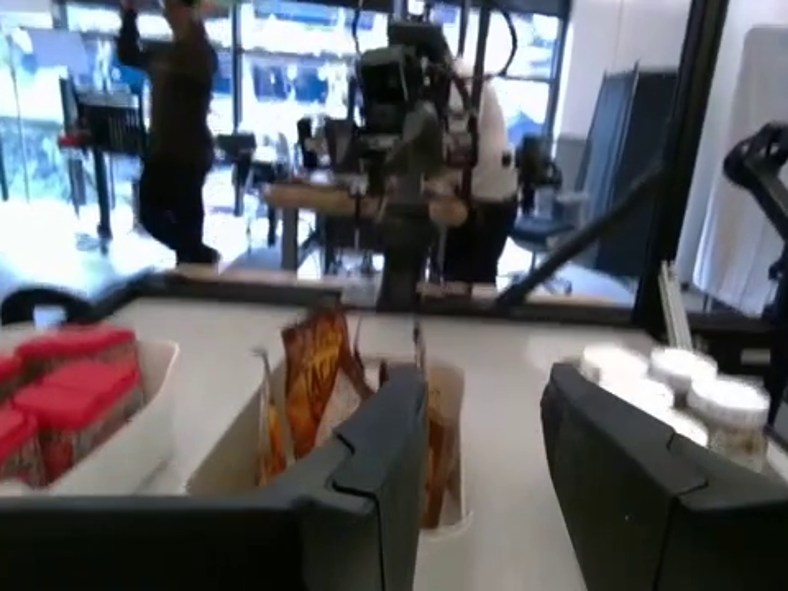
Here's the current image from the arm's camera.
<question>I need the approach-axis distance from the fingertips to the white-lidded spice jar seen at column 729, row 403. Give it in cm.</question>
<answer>17.7 centimetres</answer>
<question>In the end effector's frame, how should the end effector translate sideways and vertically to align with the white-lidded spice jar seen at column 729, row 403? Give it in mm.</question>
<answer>165 millimetres right, 108 millimetres down</answer>
